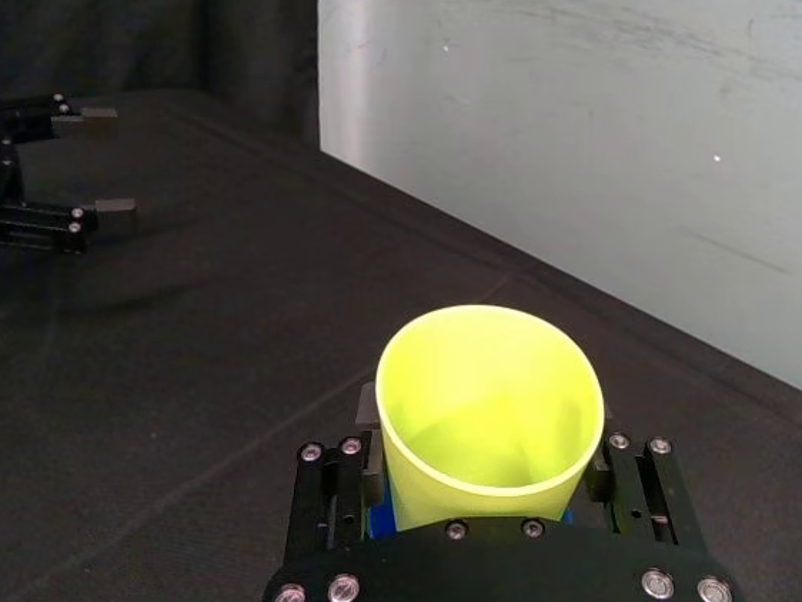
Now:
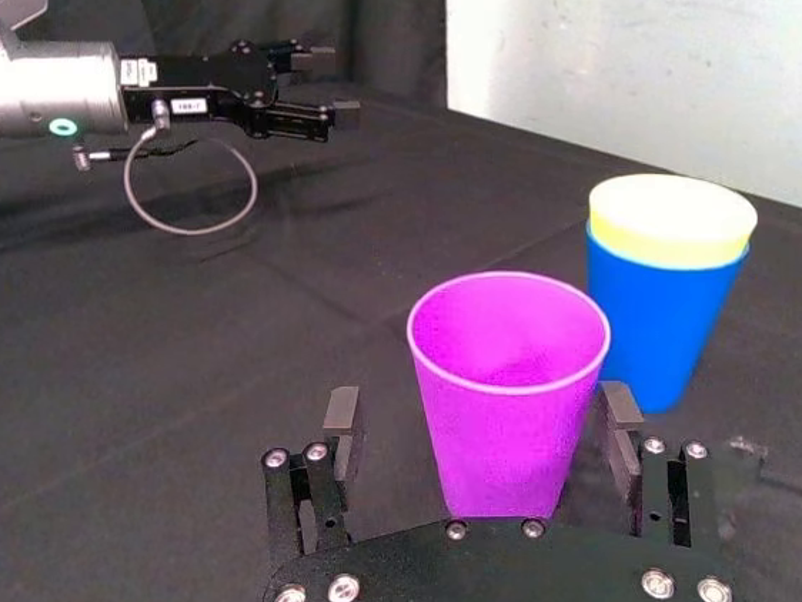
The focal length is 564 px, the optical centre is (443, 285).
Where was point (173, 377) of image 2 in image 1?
out of view
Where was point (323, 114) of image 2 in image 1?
[75, 223]
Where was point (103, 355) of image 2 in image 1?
out of view
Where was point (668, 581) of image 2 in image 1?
on the gripper
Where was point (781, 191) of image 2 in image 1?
[655, 254]
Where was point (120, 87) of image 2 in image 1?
out of view
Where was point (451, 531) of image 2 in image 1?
on the gripper
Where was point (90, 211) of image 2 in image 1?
out of view
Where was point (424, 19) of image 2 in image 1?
[293, 23]
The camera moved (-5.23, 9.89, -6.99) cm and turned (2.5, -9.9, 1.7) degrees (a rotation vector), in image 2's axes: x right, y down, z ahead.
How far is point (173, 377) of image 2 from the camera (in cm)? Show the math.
In image 1: out of view, so can't triangulate
Estimated depth ≈ 28.3 cm
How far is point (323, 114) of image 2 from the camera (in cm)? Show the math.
In image 1: (75, 223)
Lens distortion: small
With the camera's turn undone = (75, 223) rotated by (-2.5, 9.9, -1.7) degrees = (201, 261)
Parallax in y = 261 - 114 = 147 px
Pixels from centre = 261 - 285 = -24 px
Depth = (focal length × move down - pixels from centre × move ahead) / parallax = (564 × 9.89 - (-24) × (-6.99)) / 147 = (5577.96 - 167.76) / 147 = 5410.2 / 147 = 36.8 cm
